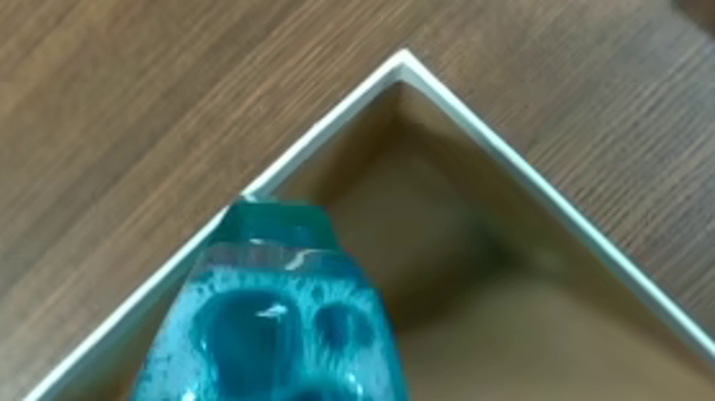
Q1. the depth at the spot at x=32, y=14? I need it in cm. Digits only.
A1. 32.7

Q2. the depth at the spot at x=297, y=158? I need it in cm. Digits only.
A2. 21.0

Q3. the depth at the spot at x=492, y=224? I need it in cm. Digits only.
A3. 30.5

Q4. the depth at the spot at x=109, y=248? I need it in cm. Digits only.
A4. 31.4

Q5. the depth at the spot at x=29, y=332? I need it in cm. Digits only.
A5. 31.2

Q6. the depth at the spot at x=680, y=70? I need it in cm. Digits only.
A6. 31.2

